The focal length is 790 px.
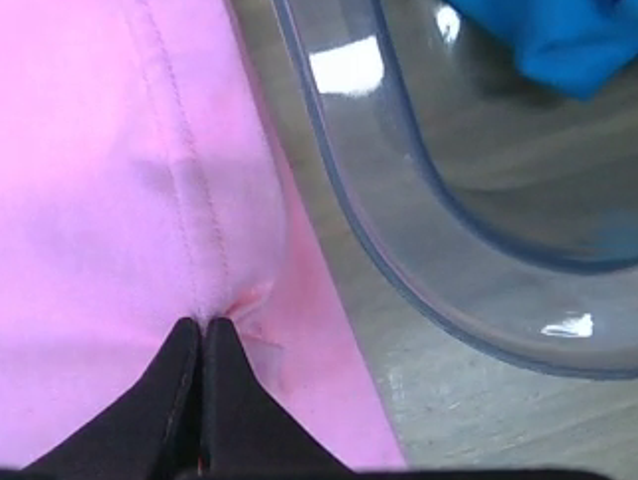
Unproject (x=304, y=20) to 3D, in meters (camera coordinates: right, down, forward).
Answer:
(-0.002, -0.031, 0.110)

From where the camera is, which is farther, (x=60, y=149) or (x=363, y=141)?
(x=60, y=149)

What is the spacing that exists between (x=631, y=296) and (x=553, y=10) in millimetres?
73

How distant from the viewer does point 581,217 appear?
0.206 metres

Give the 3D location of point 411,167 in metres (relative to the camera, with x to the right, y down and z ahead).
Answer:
(0.013, -0.010, 0.114)

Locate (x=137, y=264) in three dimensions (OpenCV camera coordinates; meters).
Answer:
(-0.044, 0.006, 0.188)

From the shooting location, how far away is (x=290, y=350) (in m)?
0.200

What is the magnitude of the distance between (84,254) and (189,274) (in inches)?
1.03

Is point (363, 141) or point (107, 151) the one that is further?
point (107, 151)

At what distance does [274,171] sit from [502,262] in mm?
86

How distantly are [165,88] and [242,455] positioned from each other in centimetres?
12.1

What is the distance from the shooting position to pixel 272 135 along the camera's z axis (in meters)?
0.193

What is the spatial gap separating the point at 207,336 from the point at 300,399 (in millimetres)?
70

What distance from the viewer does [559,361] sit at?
115 millimetres

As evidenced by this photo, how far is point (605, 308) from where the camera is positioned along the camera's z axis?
0.117m

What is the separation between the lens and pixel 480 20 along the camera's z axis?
0.191 meters

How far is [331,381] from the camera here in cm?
20.2

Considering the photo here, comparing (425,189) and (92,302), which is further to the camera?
(92,302)

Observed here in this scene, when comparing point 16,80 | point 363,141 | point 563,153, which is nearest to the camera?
point 363,141

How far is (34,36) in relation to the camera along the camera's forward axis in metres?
0.184

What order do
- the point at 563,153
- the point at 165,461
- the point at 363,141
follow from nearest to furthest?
the point at 165,461 < the point at 363,141 < the point at 563,153

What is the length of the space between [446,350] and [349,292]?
2.9 centimetres

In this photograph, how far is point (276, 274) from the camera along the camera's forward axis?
0.196 meters
